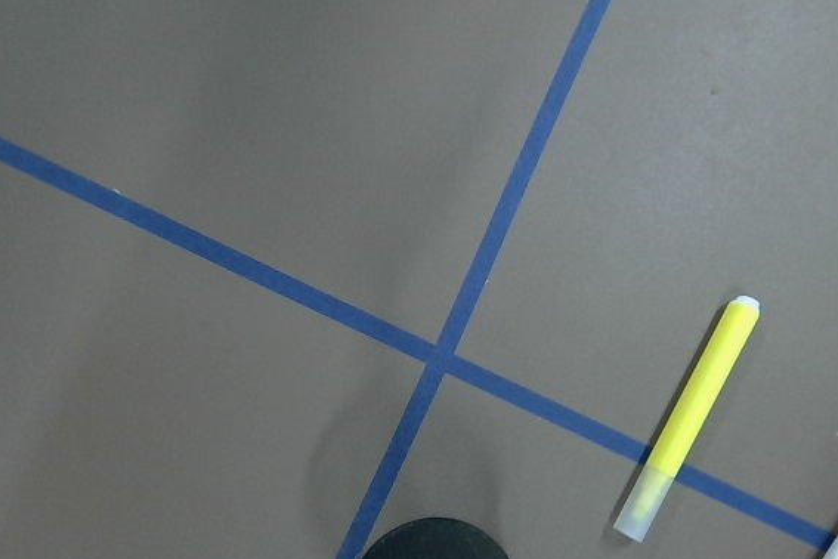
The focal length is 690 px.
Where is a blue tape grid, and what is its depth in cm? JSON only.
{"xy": [441, 360], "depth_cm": 33.5}
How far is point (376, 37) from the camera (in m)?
0.341
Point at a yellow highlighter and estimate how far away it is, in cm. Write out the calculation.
Location: (727, 342)
Edge pixels: (627, 534), (749, 298)
Apparent span = √((749 − 627)² + (534 − 298)²) = 266 px
Physical span ≈ 13.2 cm
Depth = focal length × physical span / apparent span = 690 × 13.2 / 266 = 34.2 cm
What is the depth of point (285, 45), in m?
0.337
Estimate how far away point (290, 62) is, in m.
0.336
